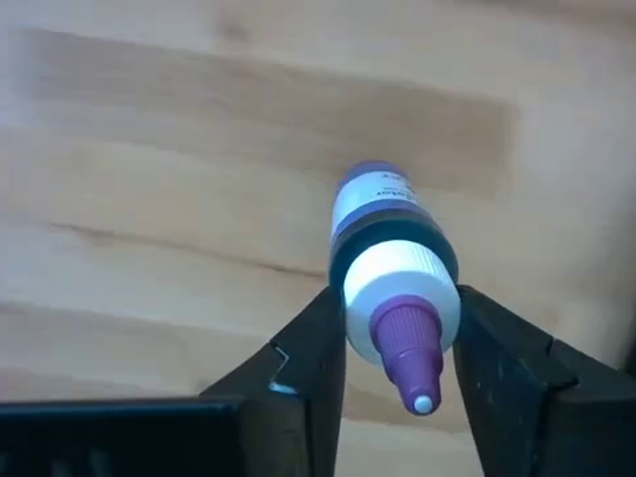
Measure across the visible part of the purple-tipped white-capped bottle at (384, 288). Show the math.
Actual size ~ 2.6 cm
Edge pixels: (339, 288), (455, 288)
Apparent size = 455 - 339 = 116 px
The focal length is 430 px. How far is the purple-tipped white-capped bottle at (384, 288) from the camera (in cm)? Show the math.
Distance from the camera = focal length * actual size / apparent size = 430 * 2.6 / 116 = 9.6 cm
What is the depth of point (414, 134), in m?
0.191
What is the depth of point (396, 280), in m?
0.091
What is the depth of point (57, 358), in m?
0.236
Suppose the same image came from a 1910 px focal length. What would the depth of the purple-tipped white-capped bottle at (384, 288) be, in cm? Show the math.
Distance from the camera = focal length * actual size / apparent size = 1910 * 2.6 / 116 = 42.8 cm
